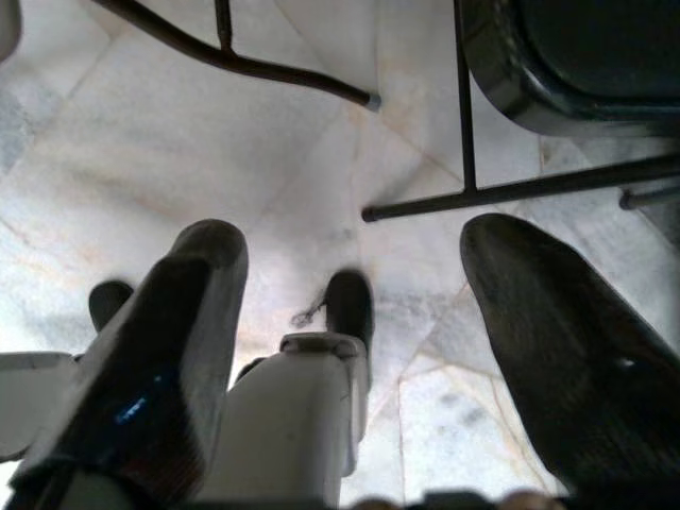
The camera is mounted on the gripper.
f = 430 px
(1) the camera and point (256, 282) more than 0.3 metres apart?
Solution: Yes
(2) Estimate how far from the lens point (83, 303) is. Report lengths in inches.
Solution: 24.4 inches
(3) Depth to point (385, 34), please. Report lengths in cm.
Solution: 65.4 centimetres
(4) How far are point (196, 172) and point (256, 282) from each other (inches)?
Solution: 7.3 inches
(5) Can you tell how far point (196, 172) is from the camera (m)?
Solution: 0.634 metres
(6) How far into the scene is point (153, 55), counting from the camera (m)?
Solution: 0.632 metres
